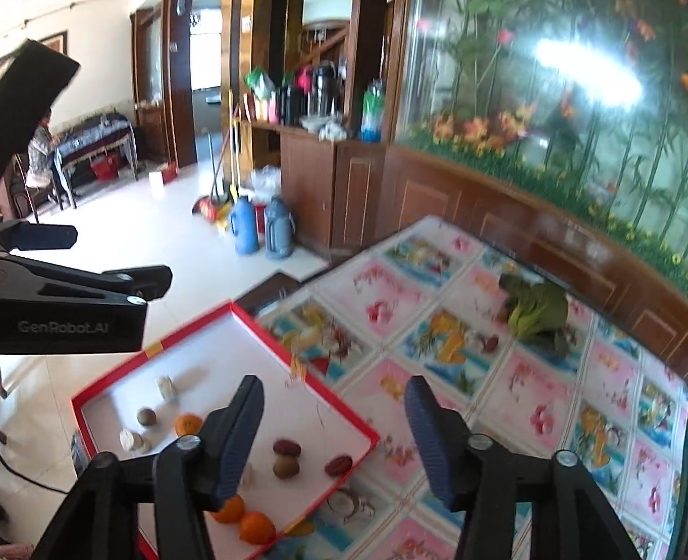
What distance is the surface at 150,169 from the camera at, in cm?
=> ~314.3cm.
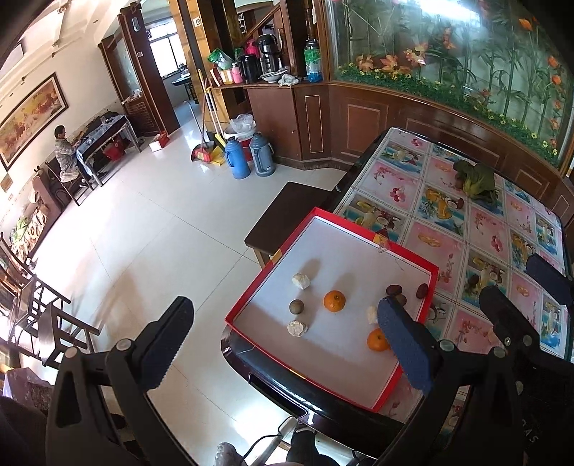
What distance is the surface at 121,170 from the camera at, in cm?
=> ~251.8cm.
